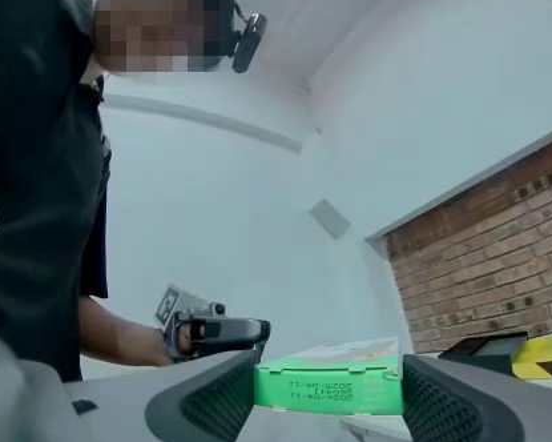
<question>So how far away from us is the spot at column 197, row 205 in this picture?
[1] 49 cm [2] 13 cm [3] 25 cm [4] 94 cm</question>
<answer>4</answer>
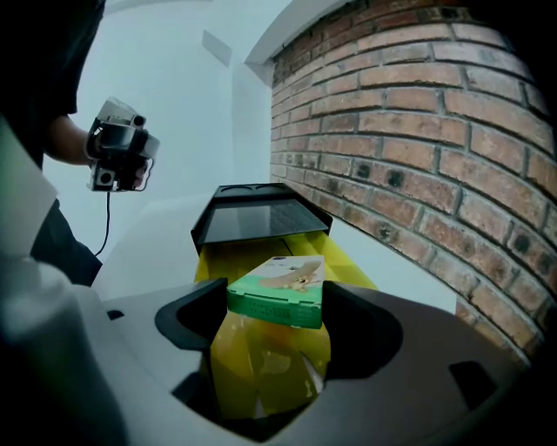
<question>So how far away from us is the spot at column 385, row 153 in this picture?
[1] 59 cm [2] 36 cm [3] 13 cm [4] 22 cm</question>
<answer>4</answer>
